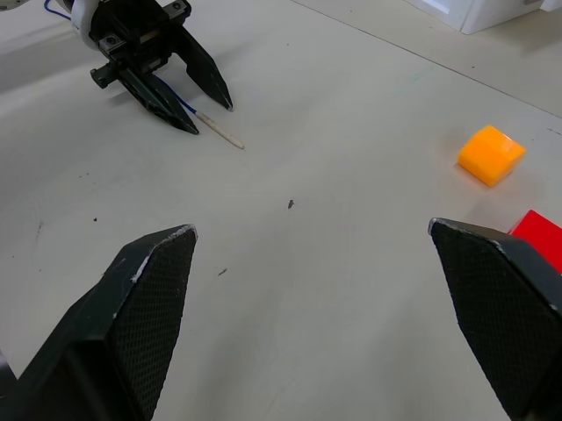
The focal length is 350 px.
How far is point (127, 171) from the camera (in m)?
0.232
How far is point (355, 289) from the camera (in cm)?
17.9
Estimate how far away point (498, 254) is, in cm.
7.1
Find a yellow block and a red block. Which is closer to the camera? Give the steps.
Yellow block: pixel (490, 155), depth ~ 22.2 cm
Red block: pixel (533, 228), depth ~ 17.8 cm
Comparison: 17.8 < 22.2
Closer: red block
